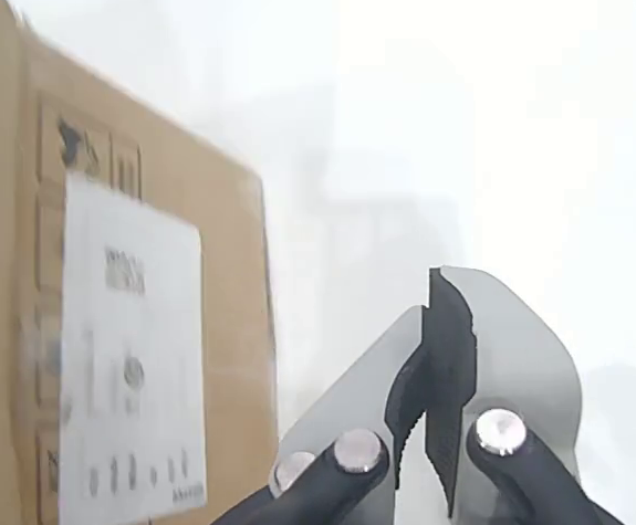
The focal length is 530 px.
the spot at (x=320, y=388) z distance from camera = 31.5 cm
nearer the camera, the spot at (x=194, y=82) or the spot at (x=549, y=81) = the spot at (x=549, y=81)
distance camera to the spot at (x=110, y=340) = 21.5 cm
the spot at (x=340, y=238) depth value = 33.5 cm
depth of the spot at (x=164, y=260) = 25.3 cm
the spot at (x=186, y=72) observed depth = 41.6 cm
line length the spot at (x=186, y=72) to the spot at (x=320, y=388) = 25.0 cm
